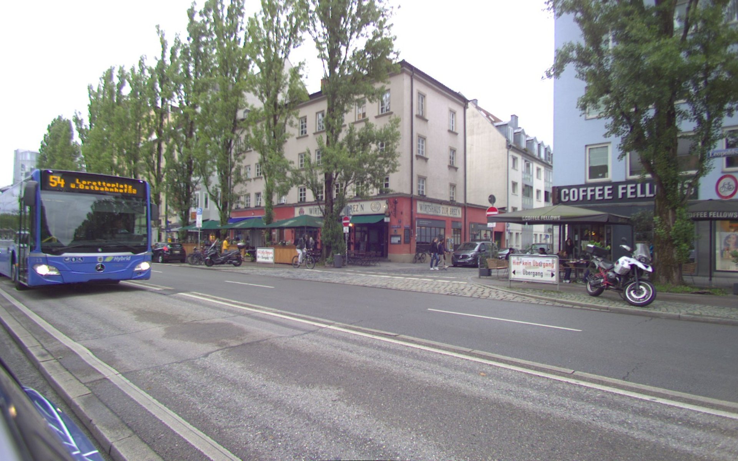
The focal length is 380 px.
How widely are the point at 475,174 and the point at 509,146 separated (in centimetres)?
447

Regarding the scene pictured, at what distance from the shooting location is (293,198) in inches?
1375

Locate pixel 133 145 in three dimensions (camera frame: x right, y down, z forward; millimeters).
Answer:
(-26275, -9316, 43757)

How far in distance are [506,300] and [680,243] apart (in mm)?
6502

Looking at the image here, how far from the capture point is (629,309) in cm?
849

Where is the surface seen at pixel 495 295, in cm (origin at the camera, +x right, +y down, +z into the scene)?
(377, 184, 1097)

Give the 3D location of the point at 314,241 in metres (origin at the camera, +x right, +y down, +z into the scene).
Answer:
(-4.70, 1.17, 37.28)

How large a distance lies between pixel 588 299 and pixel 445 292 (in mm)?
3823

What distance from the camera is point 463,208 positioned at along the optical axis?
3355cm

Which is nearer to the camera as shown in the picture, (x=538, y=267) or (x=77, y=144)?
(x=538, y=267)

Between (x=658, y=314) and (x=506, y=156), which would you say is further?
(x=506, y=156)

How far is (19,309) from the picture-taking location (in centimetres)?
752

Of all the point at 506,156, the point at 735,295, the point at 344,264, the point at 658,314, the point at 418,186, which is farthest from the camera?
the point at 506,156

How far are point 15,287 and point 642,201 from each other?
928 inches

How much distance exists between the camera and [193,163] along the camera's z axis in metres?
36.2

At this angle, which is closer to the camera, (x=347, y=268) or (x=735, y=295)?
(x=735, y=295)

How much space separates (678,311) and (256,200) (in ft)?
119

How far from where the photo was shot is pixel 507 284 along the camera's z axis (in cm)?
1299

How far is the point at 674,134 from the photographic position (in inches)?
442

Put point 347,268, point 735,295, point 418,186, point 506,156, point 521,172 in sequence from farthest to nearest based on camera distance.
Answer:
1. point 521,172
2. point 506,156
3. point 418,186
4. point 347,268
5. point 735,295

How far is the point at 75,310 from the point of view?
23.9 feet

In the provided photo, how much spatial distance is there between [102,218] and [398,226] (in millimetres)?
18628

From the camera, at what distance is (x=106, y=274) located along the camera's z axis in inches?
385
